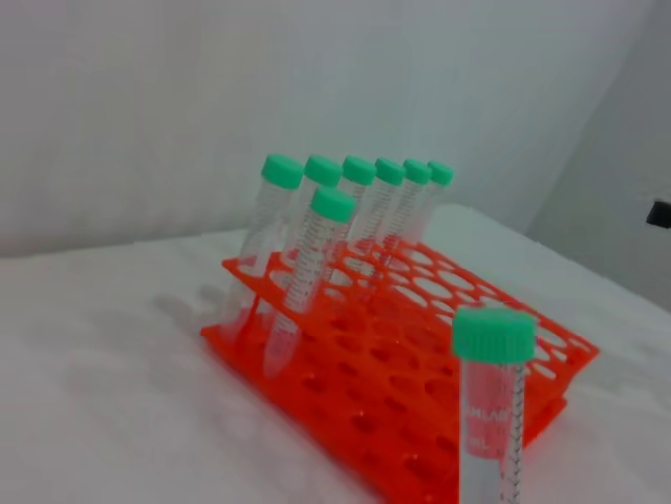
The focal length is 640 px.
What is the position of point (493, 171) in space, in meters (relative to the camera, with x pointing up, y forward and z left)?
(0.116, 0.891, -0.229)

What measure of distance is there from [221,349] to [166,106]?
176 millimetres

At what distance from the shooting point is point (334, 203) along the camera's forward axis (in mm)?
296

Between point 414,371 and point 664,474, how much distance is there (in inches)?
8.84

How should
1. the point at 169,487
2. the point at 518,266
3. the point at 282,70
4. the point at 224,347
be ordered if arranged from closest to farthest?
the point at 169,487, the point at 224,347, the point at 282,70, the point at 518,266

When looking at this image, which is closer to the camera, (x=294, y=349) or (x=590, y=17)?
(x=294, y=349)

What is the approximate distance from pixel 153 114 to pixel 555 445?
1.095ft

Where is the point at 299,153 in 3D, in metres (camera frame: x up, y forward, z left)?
(0.088, 0.555, 0.025)

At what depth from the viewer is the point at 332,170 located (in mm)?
343

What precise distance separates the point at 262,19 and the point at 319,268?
8.64 inches

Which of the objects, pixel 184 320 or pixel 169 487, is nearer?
pixel 169 487

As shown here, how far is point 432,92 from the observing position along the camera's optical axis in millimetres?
663

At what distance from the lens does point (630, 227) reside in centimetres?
106.1

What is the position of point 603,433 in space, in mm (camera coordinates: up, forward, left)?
(-122, 443, -189)

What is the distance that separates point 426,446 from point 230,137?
0.274 m

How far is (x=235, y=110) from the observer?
1.553ft

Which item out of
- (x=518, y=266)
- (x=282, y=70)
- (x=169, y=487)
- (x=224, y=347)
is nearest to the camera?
(x=169, y=487)

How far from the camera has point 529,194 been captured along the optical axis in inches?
41.29

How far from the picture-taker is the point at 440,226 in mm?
724

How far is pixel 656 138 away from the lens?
1025 millimetres

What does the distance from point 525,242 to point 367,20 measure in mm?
384

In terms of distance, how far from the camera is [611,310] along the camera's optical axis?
68.5 centimetres
